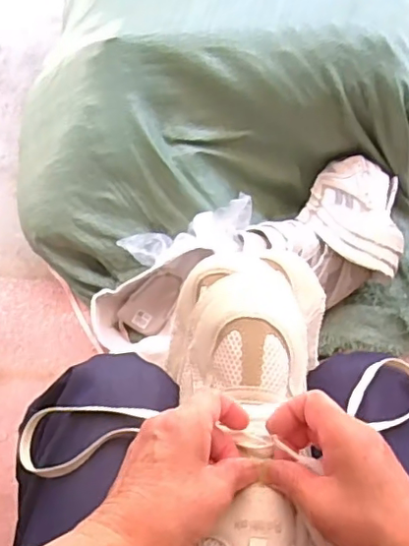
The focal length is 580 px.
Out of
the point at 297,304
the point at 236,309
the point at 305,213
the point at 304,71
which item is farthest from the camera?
the point at 305,213

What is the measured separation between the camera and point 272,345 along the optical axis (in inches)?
15.97

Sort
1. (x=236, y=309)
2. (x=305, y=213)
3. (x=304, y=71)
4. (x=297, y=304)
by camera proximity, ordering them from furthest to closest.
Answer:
(x=305, y=213), (x=304, y=71), (x=297, y=304), (x=236, y=309)

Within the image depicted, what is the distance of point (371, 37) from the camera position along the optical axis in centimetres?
88.1

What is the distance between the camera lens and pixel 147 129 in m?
0.91

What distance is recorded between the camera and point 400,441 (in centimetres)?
39.6

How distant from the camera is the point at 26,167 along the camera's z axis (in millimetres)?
909

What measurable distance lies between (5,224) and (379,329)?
27.45 inches

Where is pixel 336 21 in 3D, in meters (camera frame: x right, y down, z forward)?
(0.196, -0.371, 0.891)

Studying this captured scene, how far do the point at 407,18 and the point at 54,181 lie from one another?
0.60 meters

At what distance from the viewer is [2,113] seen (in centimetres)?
123.1

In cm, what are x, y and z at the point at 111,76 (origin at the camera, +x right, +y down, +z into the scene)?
(-13.6, -28.7, 87.5)

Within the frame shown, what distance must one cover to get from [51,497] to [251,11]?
76.9cm

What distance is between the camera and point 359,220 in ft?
2.96

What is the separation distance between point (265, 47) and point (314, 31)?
2.92 inches

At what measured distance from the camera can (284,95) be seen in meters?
0.90

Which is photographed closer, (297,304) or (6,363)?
(297,304)

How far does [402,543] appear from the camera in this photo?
0.904ft

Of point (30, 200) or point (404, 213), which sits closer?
point (30, 200)

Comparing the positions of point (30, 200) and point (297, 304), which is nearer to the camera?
point (297, 304)

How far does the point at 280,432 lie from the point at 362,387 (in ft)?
0.28

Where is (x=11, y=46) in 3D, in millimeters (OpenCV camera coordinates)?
(-436, -507, 1351)

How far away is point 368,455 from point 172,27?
30.81 inches
